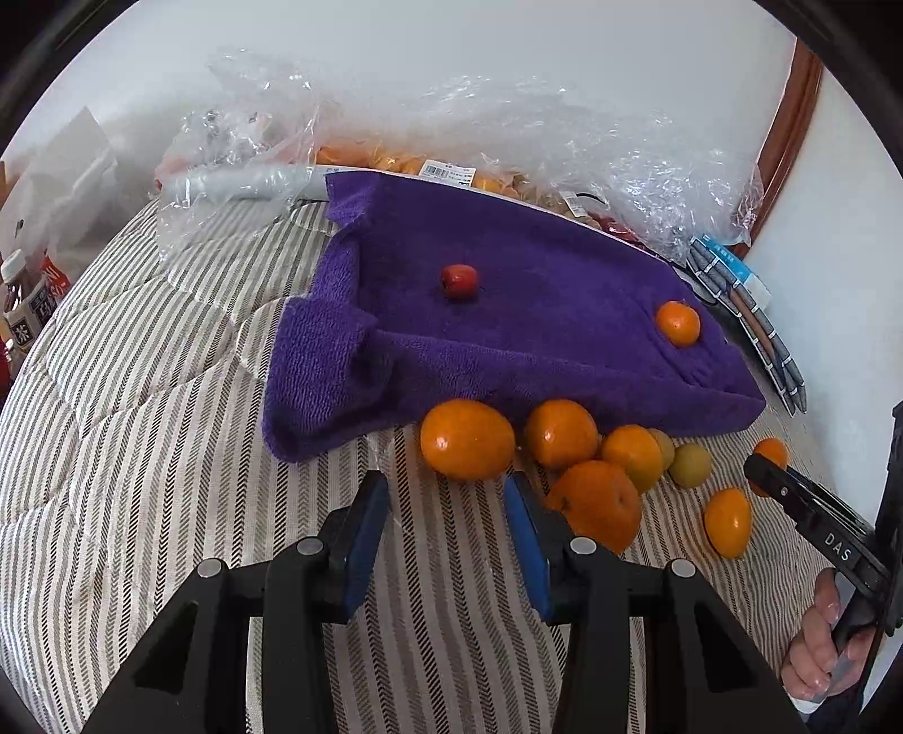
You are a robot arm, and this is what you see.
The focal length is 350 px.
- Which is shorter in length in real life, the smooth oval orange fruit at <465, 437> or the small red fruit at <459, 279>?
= small red fruit
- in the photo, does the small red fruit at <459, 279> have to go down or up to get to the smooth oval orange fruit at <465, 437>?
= down
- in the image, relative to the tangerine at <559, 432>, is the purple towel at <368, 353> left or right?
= left
